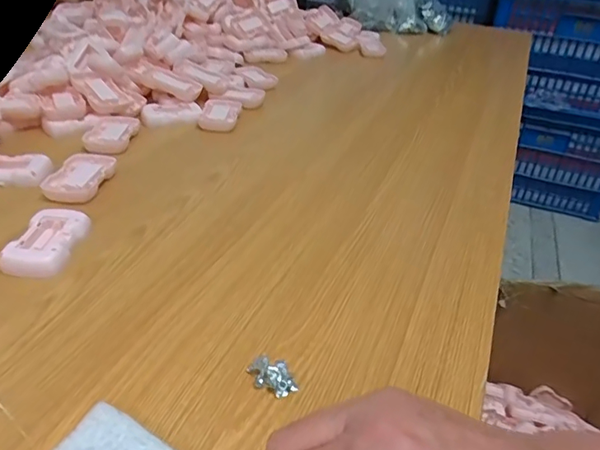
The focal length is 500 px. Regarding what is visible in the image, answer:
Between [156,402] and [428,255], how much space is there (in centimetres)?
30.6

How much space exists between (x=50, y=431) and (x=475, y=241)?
435 millimetres

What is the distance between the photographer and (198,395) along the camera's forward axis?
1.134 ft

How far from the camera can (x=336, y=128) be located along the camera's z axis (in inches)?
39.04

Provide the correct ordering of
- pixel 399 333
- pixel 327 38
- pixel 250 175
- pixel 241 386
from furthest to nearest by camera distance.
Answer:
1. pixel 327 38
2. pixel 250 175
3. pixel 399 333
4. pixel 241 386

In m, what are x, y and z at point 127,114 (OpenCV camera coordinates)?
(-0.254, -0.162, 0.732)

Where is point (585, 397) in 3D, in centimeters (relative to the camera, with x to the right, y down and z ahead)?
(62.3, 37.7, 108.8)

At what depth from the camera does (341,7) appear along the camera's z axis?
58.95 inches

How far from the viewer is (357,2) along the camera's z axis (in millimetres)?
1415

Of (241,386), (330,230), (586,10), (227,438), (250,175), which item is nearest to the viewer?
(227,438)

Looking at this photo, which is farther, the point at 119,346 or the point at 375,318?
the point at 375,318

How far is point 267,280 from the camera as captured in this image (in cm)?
45.5

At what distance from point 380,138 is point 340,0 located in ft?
2.28

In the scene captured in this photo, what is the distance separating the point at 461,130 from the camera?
1.05 metres

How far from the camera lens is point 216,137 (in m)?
0.71

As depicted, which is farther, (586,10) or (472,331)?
(586,10)

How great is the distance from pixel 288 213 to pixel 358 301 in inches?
6.07

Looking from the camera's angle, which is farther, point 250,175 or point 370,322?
point 250,175

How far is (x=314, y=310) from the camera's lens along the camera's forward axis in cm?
42.9

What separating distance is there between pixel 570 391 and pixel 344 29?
0.98m

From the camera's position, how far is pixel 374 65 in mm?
1092

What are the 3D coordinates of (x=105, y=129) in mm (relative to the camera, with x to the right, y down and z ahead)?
(-264, -129, 678)

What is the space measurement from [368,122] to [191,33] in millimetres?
415
